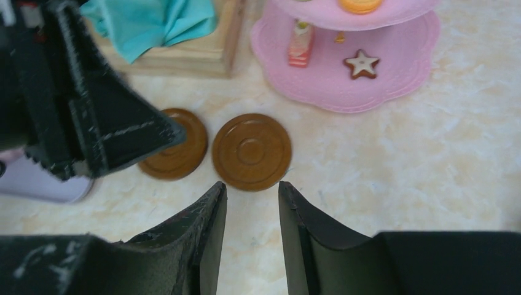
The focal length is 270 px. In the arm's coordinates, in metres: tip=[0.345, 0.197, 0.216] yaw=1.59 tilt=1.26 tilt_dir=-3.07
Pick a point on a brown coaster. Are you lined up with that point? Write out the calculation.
Brown coaster: pixel (252, 142)
Where the gripper would land if lowered vertically: (279, 225)
Gap right in the picture ≈ -0.034 m
Gap up in the picture ≈ 0.109 m
Picture right, in the arm's axes = (cos(yaw), sin(yaw)) = (cos(1.59), sin(1.59)) = (-0.019, 1.000)
Picture up, in the arm's axes = (-sin(yaw), cos(yaw)) = (-1.000, -0.019)
Move = gap right · picture right + gap up · picture up = -0.034 · (-0.019, 1.000) + 0.109 · (-1.000, -0.019) = (-0.108, -0.036) m
New position = tip + move = (0.345, 0.197) + (-0.108, -0.036) = (0.237, 0.161) m
Length of the move = √((-0.108)² + (-0.036)²) = 0.114 m
Lined up (within 0.02 m)? 0.114 ≥ 0.02, so no
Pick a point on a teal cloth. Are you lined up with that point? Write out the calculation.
Teal cloth: pixel (144, 24)
Where the gripper would land if lowered vertically: (279, 225)
Gap right in the picture ≈ -0.197 m
Gap up in the picture ≈ 0.293 m
Picture right, in the arm's axes = (cos(yaw), sin(yaw)) = (cos(1.59), sin(1.59)) = (-0.019, 1.000)
Picture up, in the arm's axes = (-sin(yaw), cos(yaw)) = (-1.000, -0.019)
Move = gap right · picture right + gap up · picture up = -0.197 · (-0.019, 1.000) + 0.293 · (-1.000, -0.019) = (-0.289, -0.203) m
New position = tip + move = (0.345, 0.197) + (-0.289, -0.203) = (0.056, -0.006) m
Length of the move = √((-0.289)² + (-0.203)²) = 0.353 m
Lined up (within 0.02 m)? 0.353 ≥ 0.02, so no
